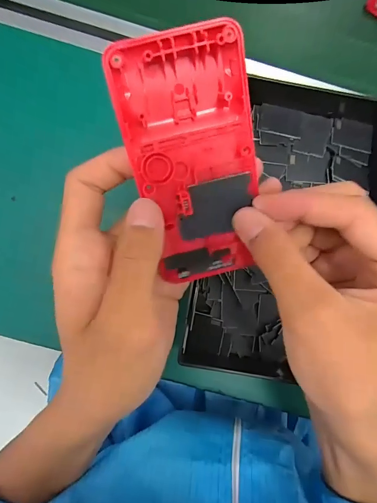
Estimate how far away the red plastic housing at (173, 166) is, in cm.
16.5
